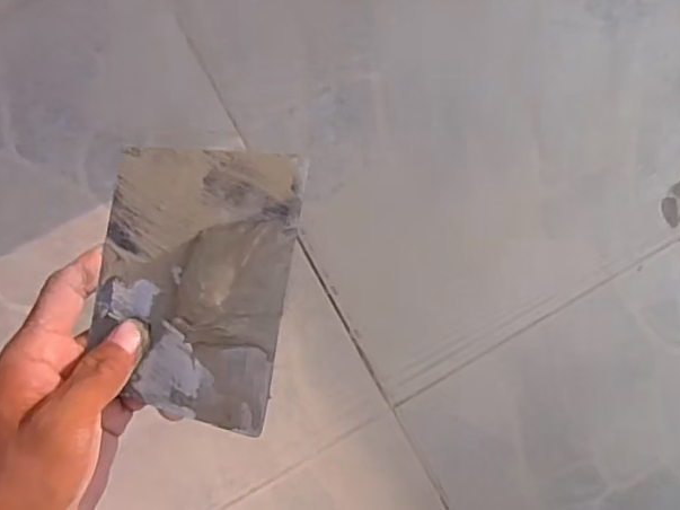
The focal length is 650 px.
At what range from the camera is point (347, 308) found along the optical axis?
51.6 centimetres

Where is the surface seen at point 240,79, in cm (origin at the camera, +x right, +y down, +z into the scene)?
(-7.5, -13.3, 49.1)

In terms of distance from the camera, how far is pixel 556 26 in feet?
1.730

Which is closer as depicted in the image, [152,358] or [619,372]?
[152,358]

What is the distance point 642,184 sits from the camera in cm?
55.1

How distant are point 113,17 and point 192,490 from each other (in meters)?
0.358

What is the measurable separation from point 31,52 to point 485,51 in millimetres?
341

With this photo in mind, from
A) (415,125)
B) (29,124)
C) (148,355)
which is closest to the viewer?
(148,355)

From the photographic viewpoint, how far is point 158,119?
1.579ft

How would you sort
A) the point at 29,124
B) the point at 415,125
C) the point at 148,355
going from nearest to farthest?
the point at 148,355 < the point at 29,124 < the point at 415,125

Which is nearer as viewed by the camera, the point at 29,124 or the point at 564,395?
the point at 29,124

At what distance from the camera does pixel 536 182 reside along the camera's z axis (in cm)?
52.7

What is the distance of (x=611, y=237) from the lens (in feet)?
1.797

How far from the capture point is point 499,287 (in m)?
0.532

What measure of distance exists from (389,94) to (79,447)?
34.5 centimetres

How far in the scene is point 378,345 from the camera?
1.709 ft

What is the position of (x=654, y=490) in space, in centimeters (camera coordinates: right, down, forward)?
(26.6, 19.9, 55.6)

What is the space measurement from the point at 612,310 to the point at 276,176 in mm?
352

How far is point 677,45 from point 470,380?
325 mm

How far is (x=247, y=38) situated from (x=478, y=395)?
33.8 cm

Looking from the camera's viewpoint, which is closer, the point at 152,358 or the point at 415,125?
the point at 152,358

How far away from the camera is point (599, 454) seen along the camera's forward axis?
54.8 cm

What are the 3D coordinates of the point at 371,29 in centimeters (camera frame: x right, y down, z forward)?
(2.4, -17.3, 50.1)
